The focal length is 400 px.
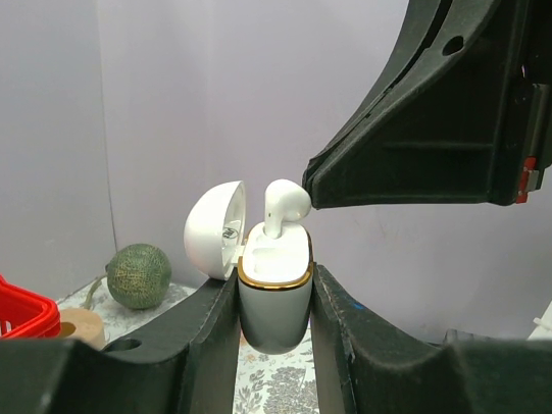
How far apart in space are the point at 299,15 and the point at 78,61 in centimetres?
42.4

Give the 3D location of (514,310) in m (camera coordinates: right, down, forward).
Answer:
(0.426, 0.184, 0.696)

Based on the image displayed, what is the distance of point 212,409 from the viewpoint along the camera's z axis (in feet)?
0.253

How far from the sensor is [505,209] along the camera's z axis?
649 millimetres

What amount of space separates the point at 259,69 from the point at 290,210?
614 mm

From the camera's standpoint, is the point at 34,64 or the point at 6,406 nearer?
the point at 6,406

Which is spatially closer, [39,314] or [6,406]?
[6,406]

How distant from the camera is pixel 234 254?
0.128 m

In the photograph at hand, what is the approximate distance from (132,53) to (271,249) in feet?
2.524

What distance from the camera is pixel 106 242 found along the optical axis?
2.994 ft

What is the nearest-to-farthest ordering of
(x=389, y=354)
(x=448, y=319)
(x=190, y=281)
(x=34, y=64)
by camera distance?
1. (x=389, y=354)
2. (x=34, y=64)
3. (x=448, y=319)
4. (x=190, y=281)

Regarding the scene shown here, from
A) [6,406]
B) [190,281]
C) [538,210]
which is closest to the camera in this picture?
[6,406]

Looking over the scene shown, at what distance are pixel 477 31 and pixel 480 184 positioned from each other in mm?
61

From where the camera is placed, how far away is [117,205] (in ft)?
2.962

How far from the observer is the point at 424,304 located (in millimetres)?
744

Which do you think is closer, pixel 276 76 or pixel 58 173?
pixel 276 76

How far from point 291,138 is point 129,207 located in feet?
1.351

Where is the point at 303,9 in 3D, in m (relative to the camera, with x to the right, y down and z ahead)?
(0.045, -0.320, 0.658)

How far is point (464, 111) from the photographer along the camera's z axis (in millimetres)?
165

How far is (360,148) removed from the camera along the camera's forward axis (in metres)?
0.155

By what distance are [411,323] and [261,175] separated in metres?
0.408

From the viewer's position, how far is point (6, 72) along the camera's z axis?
0.639 meters

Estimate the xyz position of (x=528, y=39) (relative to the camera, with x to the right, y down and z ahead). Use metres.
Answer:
(0.103, -0.068, 0.163)
